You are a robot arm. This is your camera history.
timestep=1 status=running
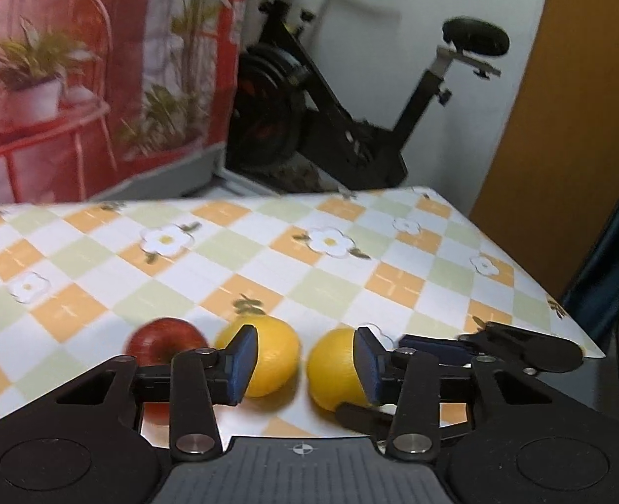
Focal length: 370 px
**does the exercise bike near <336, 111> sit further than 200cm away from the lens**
no

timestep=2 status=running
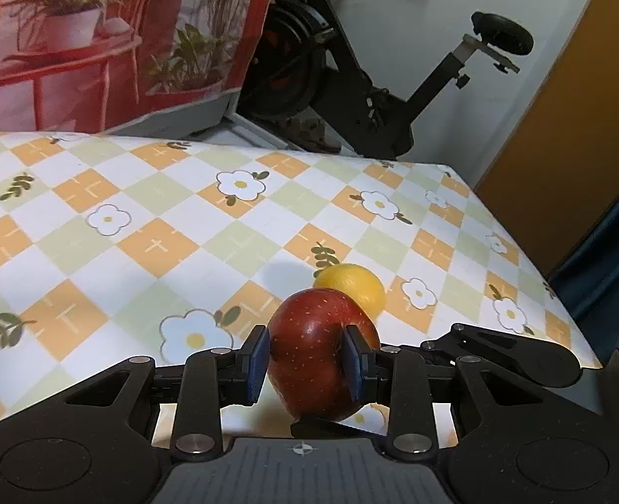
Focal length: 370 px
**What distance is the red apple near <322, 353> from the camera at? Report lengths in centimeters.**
15.2

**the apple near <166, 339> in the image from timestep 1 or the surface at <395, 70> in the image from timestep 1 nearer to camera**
apple near <166, 339> in the image from timestep 1

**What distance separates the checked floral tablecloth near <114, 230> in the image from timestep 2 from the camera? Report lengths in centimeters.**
29.6

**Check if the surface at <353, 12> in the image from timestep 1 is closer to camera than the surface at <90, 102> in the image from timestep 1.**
no

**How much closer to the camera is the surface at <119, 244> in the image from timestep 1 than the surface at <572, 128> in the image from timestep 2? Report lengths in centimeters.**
30.3

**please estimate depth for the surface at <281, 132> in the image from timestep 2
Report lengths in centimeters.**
140.5

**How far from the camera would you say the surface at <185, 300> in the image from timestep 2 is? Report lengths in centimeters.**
27.7

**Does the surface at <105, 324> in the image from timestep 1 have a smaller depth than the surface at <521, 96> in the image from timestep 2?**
yes

